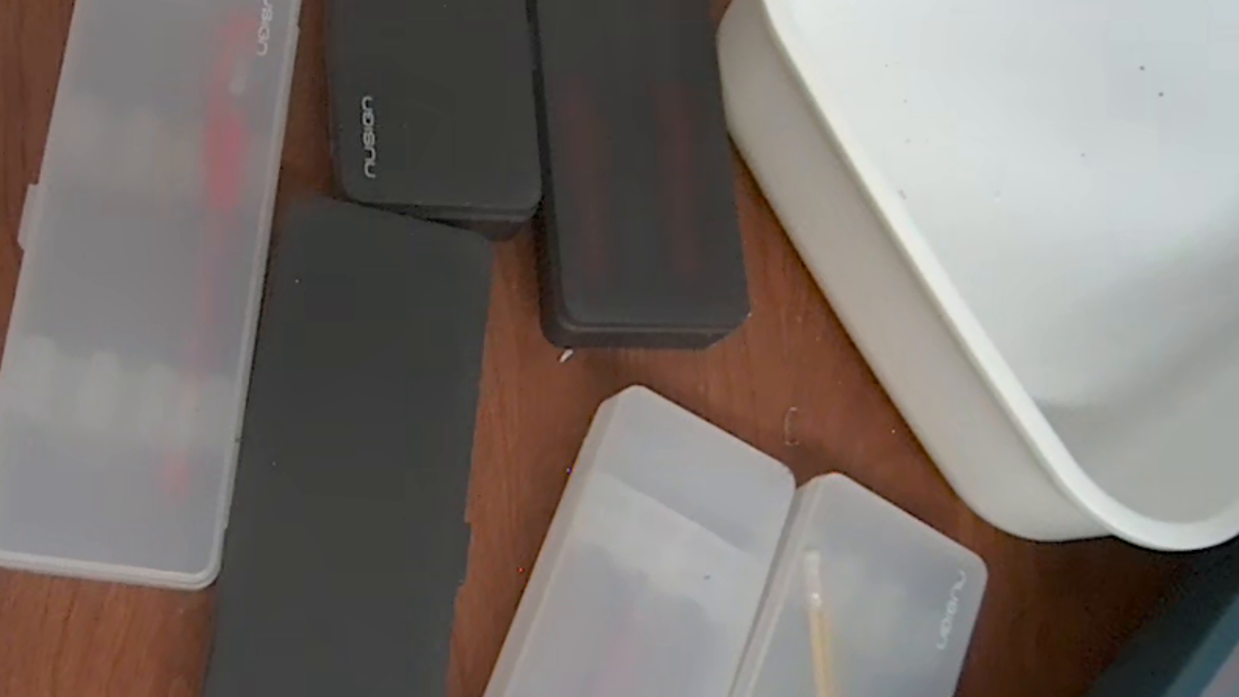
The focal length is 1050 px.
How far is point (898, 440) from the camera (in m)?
0.390
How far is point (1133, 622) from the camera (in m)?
0.395
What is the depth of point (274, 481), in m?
0.313
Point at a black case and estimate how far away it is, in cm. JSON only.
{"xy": [343, 536], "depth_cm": 31.5}
